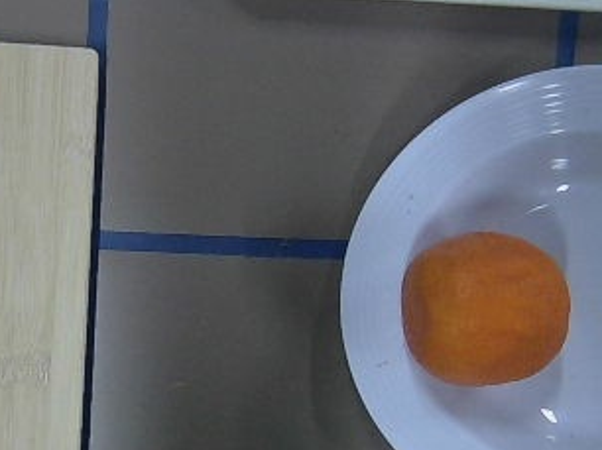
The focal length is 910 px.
is the orange at (486, 303) over 3.8 cm wide
Answer in JSON.
=> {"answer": true}
What's the distance from my viewpoint to the orange at (486, 303) (centimetres)? Answer in JSON.
=> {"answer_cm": 42.8}
